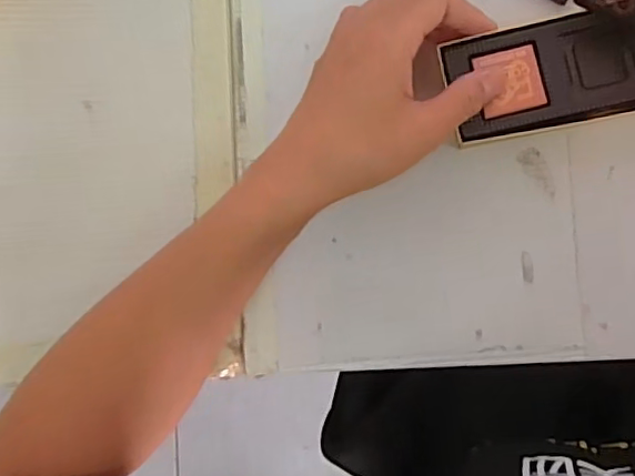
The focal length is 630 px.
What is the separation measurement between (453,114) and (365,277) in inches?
4.42

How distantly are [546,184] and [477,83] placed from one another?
0.078 metres

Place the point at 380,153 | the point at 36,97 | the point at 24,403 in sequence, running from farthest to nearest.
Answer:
the point at 36,97 > the point at 24,403 > the point at 380,153

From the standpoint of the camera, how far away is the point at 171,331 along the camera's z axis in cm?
30.8

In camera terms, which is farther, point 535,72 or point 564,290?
point 564,290

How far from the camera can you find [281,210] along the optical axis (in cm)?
29.1

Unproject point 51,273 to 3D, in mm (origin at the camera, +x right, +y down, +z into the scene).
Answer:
(-156, 19, 401)

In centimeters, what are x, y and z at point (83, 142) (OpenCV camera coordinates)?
(-13.7, -5.8, 39.0)

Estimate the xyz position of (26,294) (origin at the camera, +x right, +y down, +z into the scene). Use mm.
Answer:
(-171, 32, 404)

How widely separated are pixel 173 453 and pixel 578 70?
1.085m

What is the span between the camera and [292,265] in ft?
1.198

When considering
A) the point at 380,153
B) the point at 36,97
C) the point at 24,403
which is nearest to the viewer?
the point at 380,153

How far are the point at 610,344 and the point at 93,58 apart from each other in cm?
34.1

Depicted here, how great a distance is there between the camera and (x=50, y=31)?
38.9 cm

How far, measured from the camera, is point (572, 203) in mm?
339

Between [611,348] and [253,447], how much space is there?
1.013 m

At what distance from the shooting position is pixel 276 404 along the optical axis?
127.4 cm

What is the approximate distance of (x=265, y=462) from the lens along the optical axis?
1.259 m

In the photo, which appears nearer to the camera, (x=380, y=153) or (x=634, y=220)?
(x=380, y=153)

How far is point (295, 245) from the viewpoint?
36.4cm

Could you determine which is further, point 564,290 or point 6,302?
point 6,302

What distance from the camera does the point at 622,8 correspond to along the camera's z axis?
0.278 metres
